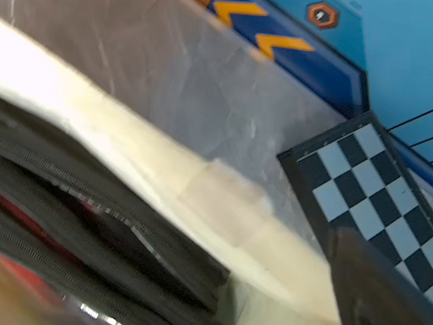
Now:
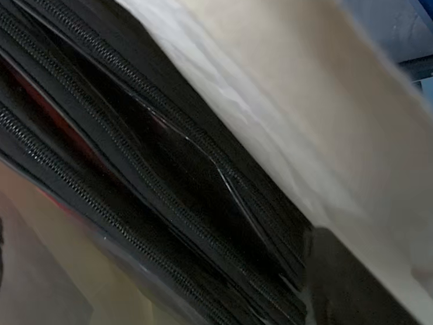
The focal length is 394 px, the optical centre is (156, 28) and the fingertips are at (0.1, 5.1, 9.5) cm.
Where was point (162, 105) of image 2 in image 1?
[87, 190]
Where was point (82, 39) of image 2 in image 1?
[31, 160]
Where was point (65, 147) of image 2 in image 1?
[27, 231]
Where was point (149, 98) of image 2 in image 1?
[77, 187]
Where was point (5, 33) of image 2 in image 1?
out of view
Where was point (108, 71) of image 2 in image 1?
[49, 177]
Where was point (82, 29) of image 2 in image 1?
[30, 154]
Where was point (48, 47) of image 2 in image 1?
[9, 175]
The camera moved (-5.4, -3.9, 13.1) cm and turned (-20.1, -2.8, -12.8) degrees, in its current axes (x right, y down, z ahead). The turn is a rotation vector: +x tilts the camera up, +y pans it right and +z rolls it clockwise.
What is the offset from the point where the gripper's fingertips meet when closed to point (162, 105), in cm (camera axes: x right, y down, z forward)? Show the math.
Same point in image 1: (87, 190)
Lens distortion: small, but non-square pixels can throw off triangulation
Depth ≈ 19.3 cm
Right of the camera ≈ 0.3 cm
Down from the camera ≈ 3.5 cm
Offset = (right, down, depth) − fingertips = (0.3, 3.5, 19.3) − (0.1, 5.1, 9.5) = (0.2, -1.6, 9.8) cm
Between the fingers? no
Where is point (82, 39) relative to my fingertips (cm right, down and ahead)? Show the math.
Same point in image 1: (31, 160)
Lens distortion: small, but non-square pixels can throw off triangulation
Depth ≈ 18.3 cm
Right of the camera = (x − centre x) × depth / focal length = (82 − 156) × 18.3 / 394 = -3.4 cm
Down from the camera = (y − centre y) × depth / focal length = (39 − 28) × 18.3 / 394 = 0.5 cm
Offset = (right, down, depth) − fingertips = (-3.4, 0.5, 18.3) − (0.1, 5.1, 9.5) = (-3.5, -4.6, 8.8) cm
Between the fingers? no
